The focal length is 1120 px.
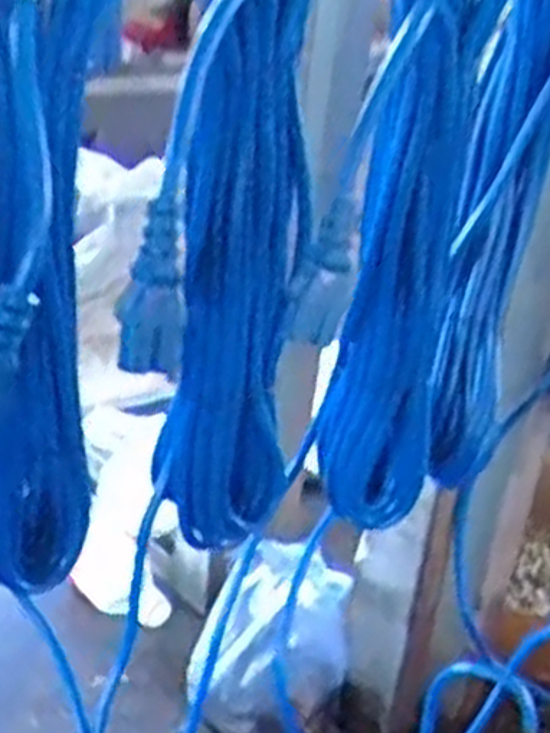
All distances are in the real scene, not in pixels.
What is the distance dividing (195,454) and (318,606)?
1.177 ft

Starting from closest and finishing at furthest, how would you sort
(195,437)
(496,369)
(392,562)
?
1. (195,437)
2. (496,369)
3. (392,562)

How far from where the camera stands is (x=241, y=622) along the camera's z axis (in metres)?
0.970

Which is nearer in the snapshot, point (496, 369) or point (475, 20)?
point (475, 20)

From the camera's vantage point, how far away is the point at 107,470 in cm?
126.5

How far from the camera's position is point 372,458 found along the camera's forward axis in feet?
2.142

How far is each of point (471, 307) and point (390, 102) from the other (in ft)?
0.517

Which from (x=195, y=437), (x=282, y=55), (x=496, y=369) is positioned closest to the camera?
(x=282, y=55)

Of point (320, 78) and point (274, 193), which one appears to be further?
point (320, 78)

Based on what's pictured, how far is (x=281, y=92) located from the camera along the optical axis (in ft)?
1.640

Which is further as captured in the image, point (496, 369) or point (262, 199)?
point (496, 369)

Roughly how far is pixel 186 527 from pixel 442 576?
335mm

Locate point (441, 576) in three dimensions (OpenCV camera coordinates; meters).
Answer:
(0.130, 0.164, 0.876)

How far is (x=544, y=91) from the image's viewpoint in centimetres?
61.8

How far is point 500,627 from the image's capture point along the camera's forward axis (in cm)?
95.6

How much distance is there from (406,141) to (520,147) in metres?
0.109

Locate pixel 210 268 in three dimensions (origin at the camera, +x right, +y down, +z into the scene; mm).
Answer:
(-30, -45, 529)

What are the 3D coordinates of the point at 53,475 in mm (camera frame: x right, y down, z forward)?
(-105, 52, 522)

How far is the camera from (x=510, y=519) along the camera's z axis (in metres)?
0.890

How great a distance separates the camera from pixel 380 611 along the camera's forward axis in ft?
2.935

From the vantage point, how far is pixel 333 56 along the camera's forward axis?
34.27 inches

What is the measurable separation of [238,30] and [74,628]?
70.0cm

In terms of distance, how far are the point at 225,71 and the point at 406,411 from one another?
0.239m
